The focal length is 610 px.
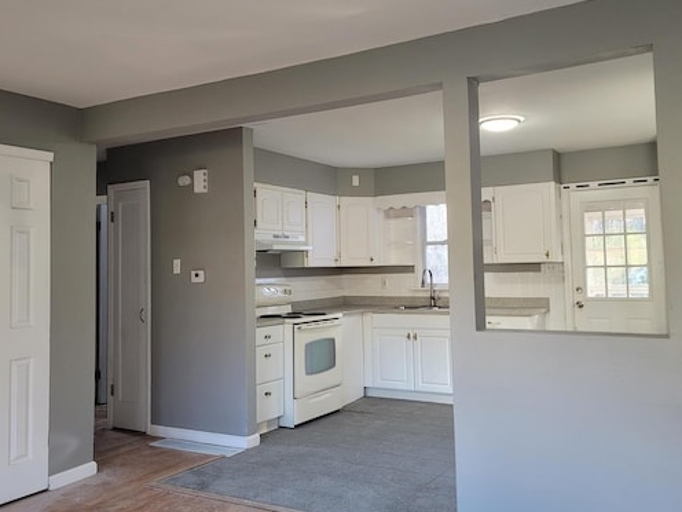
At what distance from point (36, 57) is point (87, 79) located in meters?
0.38

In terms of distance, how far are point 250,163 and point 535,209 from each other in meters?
2.79

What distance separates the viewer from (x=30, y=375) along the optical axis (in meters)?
3.69

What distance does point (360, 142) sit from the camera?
5.24 meters

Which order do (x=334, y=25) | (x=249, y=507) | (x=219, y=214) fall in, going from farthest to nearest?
1. (x=219, y=214)
2. (x=249, y=507)
3. (x=334, y=25)

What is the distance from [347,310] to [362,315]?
16cm

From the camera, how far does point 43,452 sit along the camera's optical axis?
3.75 m

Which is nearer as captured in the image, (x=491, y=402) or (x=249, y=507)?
(x=491, y=402)

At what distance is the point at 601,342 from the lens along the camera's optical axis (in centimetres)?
246

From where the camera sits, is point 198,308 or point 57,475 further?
point 198,308

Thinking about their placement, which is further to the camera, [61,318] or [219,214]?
[219,214]

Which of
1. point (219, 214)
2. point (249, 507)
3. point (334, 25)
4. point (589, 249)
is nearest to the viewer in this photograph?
point (334, 25)

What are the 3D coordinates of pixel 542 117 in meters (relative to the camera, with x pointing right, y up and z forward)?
(1.49, 1.02, 4.48)

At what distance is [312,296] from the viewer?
6487 millimetres

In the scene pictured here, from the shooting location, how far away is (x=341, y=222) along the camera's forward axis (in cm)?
648

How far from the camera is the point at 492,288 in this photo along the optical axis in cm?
626

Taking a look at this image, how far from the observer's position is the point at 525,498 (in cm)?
261

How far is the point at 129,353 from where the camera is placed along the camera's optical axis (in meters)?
5.14

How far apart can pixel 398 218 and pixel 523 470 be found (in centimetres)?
431

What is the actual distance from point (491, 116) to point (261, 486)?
9.56ft

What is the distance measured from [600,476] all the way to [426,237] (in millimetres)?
4346

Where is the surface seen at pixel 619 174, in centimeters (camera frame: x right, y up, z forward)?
(262, 77, 571)

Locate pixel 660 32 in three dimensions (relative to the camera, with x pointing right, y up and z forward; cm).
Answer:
(124, 87, 233)
